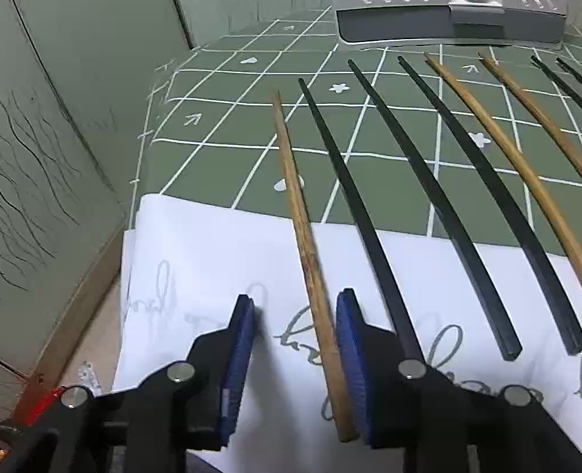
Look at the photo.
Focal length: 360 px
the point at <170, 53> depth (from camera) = 31.8 in.
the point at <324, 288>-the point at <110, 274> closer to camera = The point at <324, 288>.
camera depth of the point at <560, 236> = 4.9 in.
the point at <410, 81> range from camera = 8.9 in.
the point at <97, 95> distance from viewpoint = 24.6 in.
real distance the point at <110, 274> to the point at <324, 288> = 29.7 in.
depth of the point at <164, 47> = 30.8 in.
